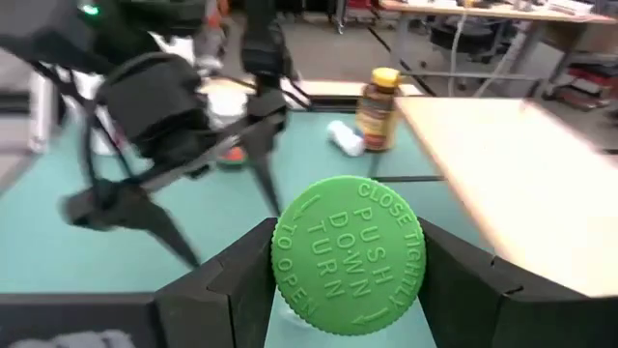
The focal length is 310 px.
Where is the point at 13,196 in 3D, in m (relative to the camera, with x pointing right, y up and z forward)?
(-0.392, -0.026, 0.411)

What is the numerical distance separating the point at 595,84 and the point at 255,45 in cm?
368.2

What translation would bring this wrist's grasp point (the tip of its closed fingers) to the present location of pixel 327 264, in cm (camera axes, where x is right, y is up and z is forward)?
(-0.6, -0.6, -2.3)

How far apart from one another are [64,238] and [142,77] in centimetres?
29.5

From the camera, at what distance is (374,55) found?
346.2 cm

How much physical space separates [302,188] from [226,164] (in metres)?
0.130

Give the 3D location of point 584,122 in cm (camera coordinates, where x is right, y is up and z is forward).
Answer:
(237.0, 46.8, 267.1)

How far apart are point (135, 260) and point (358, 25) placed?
4.604 metres

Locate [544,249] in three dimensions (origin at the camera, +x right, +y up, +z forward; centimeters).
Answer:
(17.2, -5.4, 22.7)

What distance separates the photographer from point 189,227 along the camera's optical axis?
0.399 m

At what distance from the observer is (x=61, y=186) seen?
1.423 feet

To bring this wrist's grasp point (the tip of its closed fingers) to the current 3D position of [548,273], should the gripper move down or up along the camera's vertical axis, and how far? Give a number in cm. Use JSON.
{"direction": "down", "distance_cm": 4.7}

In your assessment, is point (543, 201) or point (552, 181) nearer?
point (543, 201)

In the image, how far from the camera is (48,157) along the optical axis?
47.8cm

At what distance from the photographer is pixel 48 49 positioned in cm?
18.5

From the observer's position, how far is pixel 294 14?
174.74 inches

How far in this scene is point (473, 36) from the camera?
281.2 cm

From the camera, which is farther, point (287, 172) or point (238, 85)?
point (238, 85)

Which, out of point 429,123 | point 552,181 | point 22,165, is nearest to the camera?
point 552,181

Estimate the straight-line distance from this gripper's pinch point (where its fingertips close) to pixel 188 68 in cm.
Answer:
15.4

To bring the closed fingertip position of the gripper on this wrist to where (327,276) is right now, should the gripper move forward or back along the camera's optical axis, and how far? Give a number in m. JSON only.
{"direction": "back", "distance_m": 0.023}

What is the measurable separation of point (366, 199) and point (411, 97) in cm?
36.1

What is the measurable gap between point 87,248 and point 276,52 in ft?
1.352

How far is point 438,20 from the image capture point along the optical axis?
3.005m

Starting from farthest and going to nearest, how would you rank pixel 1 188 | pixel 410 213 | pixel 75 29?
pixel 1 188 → pixel 75 29 → pixel 410 213

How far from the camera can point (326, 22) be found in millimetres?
4352

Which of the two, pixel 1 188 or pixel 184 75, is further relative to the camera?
pixel 1 188
